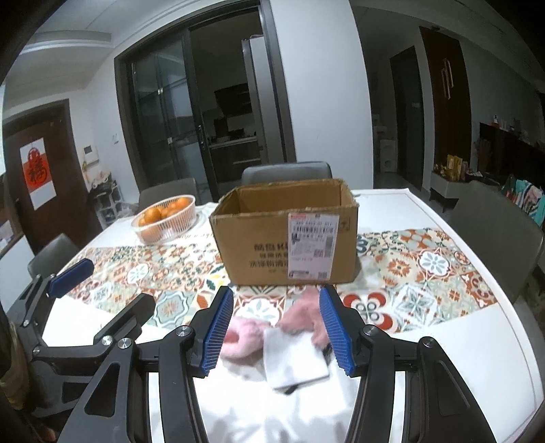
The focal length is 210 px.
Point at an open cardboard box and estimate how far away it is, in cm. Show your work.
Location: (284, 234)
Endpoints: (214, 235), (356, 230)
Span in the image = √((356 - 214)² + (235 - 230)²) = 142 px
Physical span ≈ 22.2 cm
Depth = focal length · physical span / span in the image = 210 · 22.2 / 142 = 32.8 cm
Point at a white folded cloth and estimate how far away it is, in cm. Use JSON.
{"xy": [294, 356], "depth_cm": 21.9}
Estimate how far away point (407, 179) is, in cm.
277.6
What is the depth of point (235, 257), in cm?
35.1
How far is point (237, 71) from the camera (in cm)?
266.5
